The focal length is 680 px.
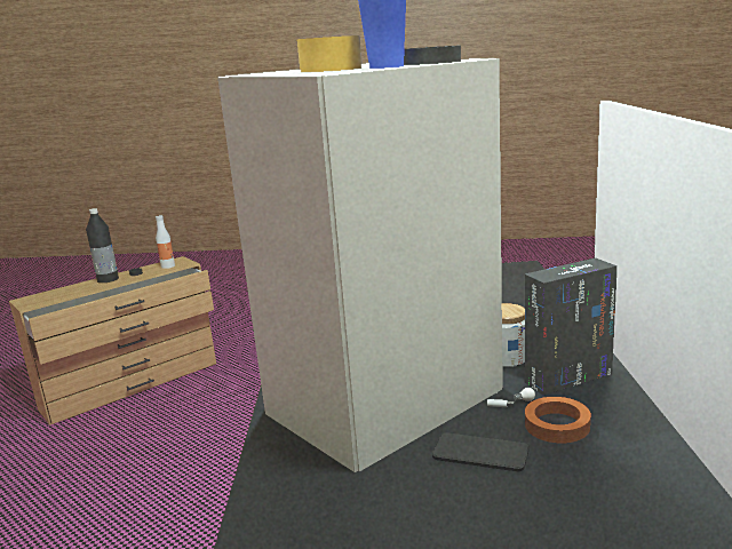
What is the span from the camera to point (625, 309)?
1759mm

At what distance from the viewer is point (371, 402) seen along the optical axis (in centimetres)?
104.8

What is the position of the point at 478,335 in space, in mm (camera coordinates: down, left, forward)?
(108, -199, 1188)

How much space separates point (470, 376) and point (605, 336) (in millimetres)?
278

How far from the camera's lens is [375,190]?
0.966 metres

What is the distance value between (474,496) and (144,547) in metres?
1.464

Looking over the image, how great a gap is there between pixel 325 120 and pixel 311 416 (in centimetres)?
49.6

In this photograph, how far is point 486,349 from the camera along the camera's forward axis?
1.211 meters

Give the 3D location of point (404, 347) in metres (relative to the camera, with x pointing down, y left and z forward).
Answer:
(0.115, -0.061, 1.070)

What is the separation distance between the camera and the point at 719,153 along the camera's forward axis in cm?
121.8

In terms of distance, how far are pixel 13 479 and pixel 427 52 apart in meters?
2.261

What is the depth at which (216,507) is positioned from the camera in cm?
223.0

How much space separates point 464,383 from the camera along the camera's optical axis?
46.87 inches

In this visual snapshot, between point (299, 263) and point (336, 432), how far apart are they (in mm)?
276

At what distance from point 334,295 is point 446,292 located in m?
0.224

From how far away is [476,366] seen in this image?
120.2cm

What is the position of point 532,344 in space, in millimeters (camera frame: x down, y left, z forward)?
(130, -307, 1234)

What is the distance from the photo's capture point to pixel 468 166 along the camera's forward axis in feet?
3.546
